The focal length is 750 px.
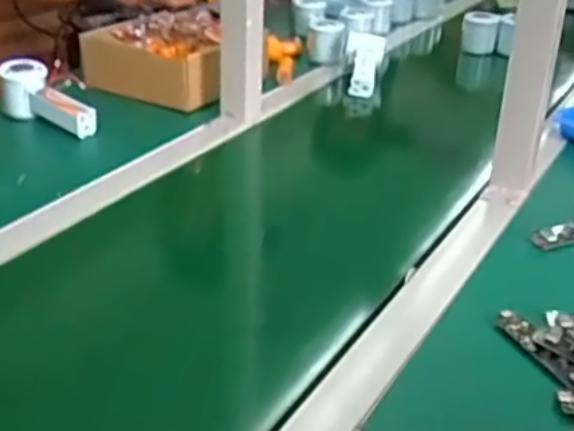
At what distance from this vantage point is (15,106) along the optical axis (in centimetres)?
93.3

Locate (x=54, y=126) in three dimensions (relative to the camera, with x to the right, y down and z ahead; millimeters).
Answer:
(-283, -108, 910)

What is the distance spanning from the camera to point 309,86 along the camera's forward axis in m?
1.127

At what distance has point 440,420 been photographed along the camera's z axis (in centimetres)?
49.2

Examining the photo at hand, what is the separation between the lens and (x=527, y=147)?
980 millimetres

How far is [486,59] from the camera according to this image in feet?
4.186

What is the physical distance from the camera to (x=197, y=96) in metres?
0.977

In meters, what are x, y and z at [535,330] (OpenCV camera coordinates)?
(0.187, 0.086, 0.574)

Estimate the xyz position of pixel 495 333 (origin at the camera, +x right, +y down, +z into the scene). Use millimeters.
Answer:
(159, 89, 580)

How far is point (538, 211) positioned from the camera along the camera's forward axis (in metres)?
0.757

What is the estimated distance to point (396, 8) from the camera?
1406 mm

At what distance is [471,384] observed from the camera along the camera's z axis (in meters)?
0.523
